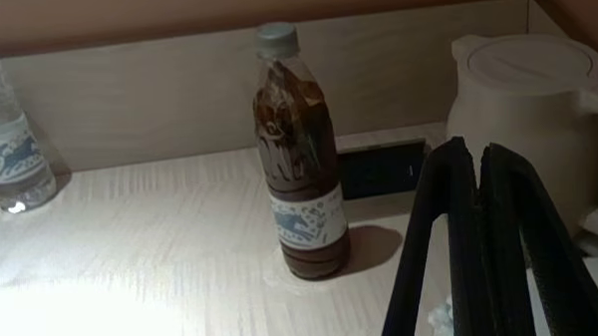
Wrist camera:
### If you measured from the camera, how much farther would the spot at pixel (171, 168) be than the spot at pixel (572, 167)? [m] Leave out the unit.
0.342

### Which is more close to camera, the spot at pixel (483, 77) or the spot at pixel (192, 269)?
spot at pixel (483, 77)

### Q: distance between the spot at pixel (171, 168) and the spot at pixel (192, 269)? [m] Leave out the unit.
0.199

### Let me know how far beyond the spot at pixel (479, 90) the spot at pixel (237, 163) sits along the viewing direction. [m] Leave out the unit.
0.322

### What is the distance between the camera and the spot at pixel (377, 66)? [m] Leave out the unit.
0.753

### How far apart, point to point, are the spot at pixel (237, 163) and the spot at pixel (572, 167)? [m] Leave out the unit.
0.433

